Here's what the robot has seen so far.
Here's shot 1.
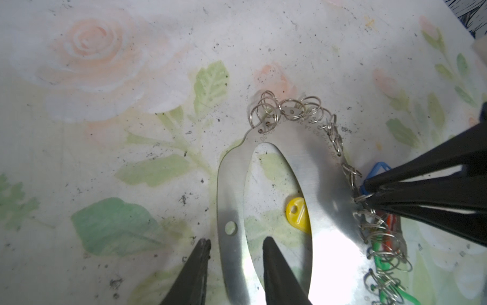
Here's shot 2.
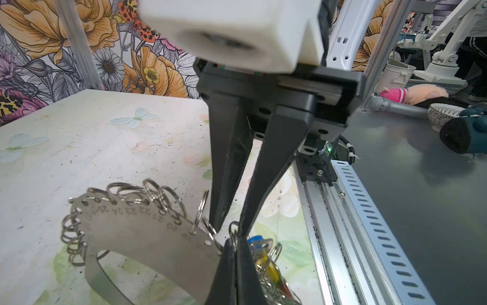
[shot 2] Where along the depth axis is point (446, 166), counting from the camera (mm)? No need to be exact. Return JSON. {"result_mm": 426}
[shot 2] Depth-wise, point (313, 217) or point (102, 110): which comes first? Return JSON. {"result": "point (313, 217)"}
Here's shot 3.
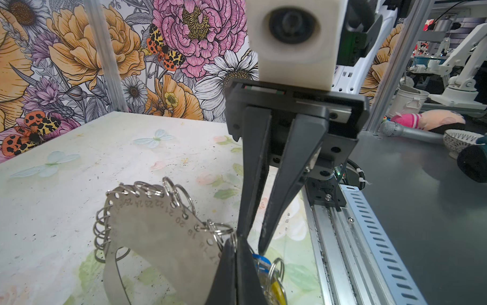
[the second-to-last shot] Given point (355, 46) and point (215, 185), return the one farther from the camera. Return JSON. {"result": "point (355, 46)"}
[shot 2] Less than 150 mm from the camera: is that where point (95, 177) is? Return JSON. {"result": false}
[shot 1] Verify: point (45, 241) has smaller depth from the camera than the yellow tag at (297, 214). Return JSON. {"result": true}
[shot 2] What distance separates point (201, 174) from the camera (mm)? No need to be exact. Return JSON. {"result_mm": 349}
